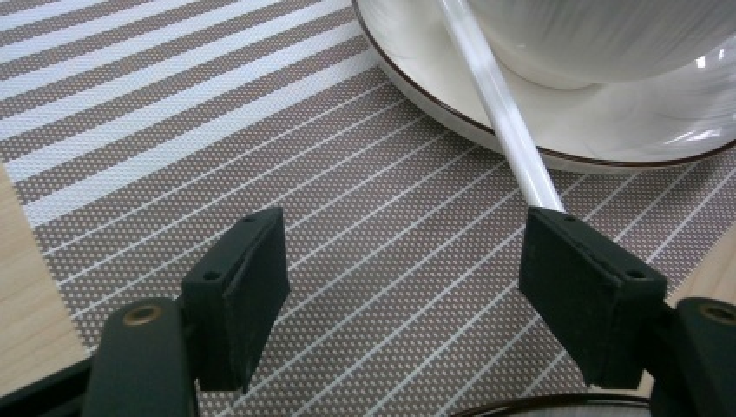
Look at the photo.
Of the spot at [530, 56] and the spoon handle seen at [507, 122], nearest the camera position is the spoon handle seen at [507, 122].
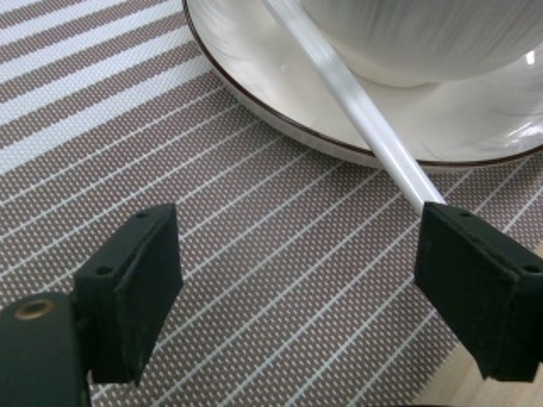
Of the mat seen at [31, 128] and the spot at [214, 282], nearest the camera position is the spot at [214, 282].
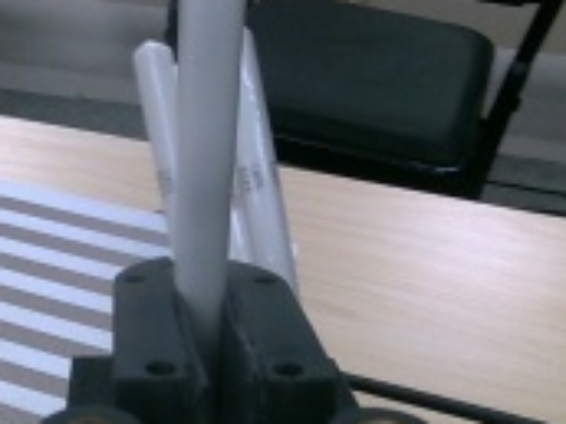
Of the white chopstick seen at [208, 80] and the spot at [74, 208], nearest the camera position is the white chopstick seen at [208, 80].
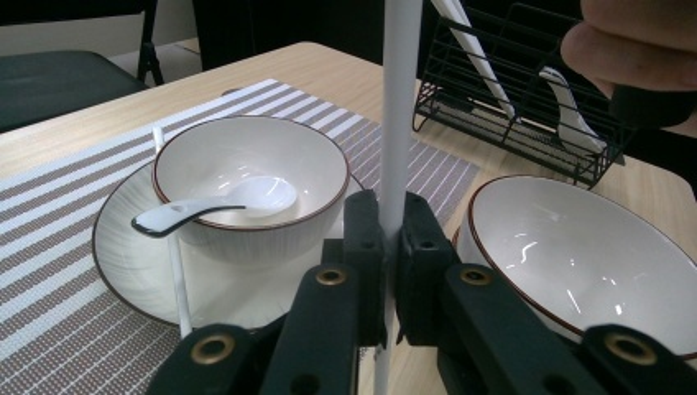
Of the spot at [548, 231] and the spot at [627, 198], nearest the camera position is the spot at [548, 231].
